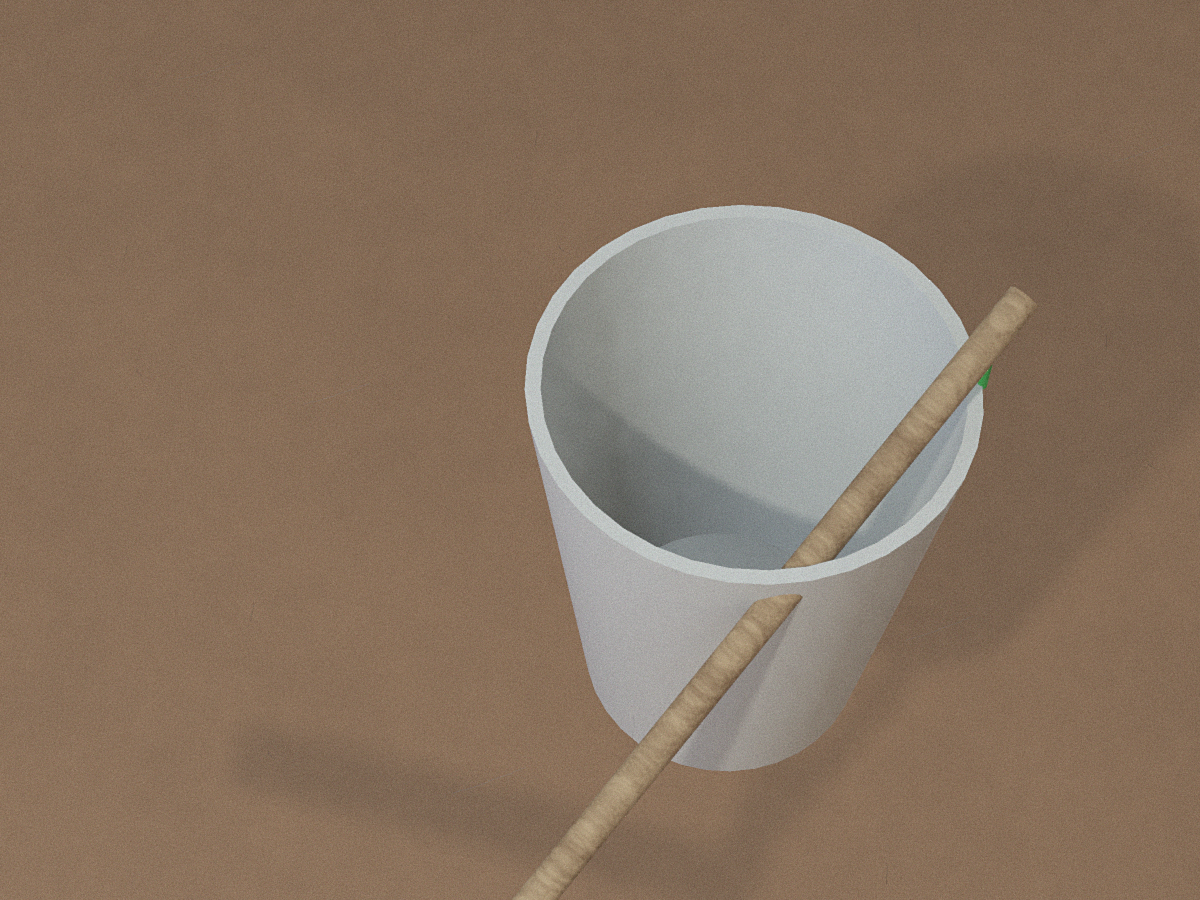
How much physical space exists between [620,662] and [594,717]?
0.397 m

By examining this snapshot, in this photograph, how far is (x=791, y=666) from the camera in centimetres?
49.7

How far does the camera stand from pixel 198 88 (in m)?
1.068

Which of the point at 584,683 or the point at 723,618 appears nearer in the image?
the point at 723,618

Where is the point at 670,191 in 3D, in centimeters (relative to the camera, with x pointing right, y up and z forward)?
(2.9, 10.6, 104.3)

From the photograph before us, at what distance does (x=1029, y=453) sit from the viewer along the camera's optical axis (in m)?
0.976

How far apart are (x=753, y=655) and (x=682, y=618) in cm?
2.0

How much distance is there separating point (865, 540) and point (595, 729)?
1.231 feet

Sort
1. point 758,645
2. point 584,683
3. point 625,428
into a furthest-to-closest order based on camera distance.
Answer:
point 584,683
point 625,428
point 758,645

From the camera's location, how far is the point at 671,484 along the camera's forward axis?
562 millimetres

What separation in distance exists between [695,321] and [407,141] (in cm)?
55.0

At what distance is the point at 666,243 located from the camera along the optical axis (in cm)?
50.3

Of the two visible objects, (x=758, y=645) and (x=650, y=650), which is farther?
(x=650, y=650)

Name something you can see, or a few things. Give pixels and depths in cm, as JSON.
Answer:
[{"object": "cup", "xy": [736, 460], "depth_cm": 55.9}]

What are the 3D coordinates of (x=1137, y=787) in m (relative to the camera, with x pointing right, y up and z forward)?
(0.191, -0.120, 0.900)

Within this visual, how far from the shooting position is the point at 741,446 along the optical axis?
1.823 feet

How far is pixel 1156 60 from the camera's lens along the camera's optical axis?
42.80 inches

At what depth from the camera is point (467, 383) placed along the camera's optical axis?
98.9 centimetres
